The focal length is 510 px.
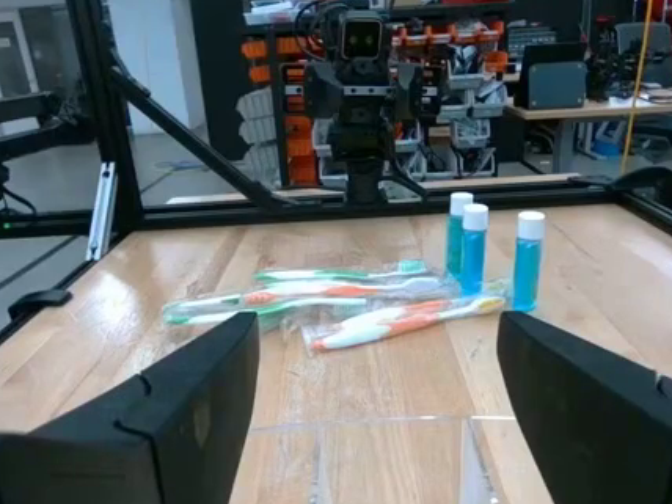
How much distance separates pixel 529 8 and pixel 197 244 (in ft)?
15.807

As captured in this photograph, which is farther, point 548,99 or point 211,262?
point 548,99

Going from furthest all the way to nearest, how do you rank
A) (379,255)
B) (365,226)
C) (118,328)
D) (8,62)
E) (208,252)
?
(8,62) → (365,226) → (208,252) → (379,255) → (118,328)

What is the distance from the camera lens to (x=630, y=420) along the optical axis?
0.066 metres

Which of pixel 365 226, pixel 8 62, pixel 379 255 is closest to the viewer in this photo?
pixel 379 255

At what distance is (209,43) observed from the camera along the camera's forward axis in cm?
399.1

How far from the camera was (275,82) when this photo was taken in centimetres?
259.4

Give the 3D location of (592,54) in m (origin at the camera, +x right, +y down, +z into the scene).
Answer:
(1.163, -0.898, 2.285)

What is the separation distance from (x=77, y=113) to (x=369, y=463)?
67.6 centimetres

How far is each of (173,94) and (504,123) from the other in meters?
3.560

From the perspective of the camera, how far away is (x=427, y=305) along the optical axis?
485mm

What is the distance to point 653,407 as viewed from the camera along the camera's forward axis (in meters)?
0.065

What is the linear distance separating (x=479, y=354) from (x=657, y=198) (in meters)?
0.494

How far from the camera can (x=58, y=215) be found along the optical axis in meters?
0.800

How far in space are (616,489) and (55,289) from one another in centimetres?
61.2

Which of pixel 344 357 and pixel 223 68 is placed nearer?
pixel 344 357

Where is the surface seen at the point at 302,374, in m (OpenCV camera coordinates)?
(-0.027, 0.096, 0.398)

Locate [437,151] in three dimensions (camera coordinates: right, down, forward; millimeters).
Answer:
(476, -475, 2395)

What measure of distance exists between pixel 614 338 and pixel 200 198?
0.663 m

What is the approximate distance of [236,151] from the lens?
4.204 meters

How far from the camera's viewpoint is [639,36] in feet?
8.815

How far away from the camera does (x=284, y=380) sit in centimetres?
39.3

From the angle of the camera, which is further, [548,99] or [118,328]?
[548,99]
